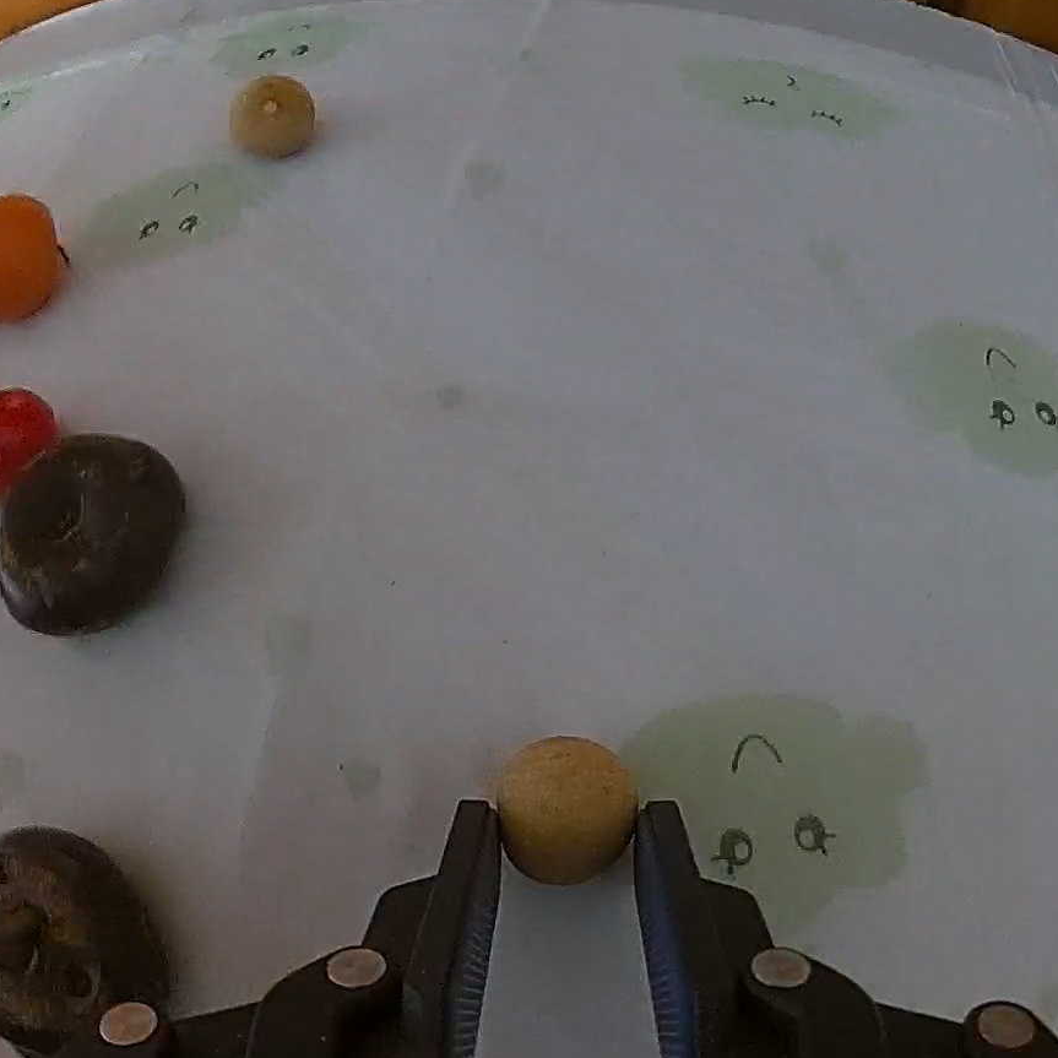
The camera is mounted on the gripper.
(1) I'd like the distance from the camera to the small tan round fruit. Answer in inches. Roughly is fine.
Solution: 4in.
(2) If I'm looking through this camera, how far away is the smaller orange in inches? Roughly is fine.
Solution: 6in.
